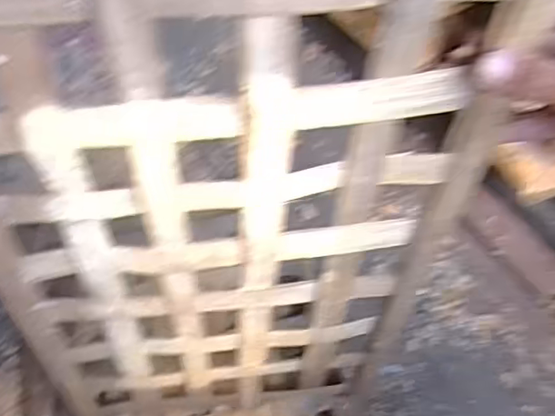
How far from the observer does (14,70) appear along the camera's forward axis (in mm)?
283

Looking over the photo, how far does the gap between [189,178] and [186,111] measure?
52mm

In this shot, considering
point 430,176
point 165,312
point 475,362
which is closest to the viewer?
point 430,176

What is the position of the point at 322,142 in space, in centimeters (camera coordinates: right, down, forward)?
(2.6, -4.0, 36.0)

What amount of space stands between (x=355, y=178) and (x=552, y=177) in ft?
1.389

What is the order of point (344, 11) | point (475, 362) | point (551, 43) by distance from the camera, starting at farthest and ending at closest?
point (475, 362)
point (551, 43)
point (344, 11)

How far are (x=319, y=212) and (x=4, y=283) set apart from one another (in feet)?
0.782

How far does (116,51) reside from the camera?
28.8 centimetres

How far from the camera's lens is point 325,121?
13.42 inches

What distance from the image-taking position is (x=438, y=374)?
2.493 feet

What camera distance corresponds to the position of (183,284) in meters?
0.454

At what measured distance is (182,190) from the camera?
37.1 centimetres

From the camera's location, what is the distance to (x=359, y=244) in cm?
44.7

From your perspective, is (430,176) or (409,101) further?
(430,176)

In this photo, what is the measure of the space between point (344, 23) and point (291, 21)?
0.091 feet

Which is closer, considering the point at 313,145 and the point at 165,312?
the point at 313,145

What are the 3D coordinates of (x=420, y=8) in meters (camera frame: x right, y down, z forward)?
(0.069, -0.098, 0.300)

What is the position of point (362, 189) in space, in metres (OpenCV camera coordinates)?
(0.056, -0.012, 0.403)

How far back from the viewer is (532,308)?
83.7cm

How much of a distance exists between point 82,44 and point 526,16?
0.224 m

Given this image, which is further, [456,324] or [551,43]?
[456,324]

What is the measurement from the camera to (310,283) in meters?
0.490
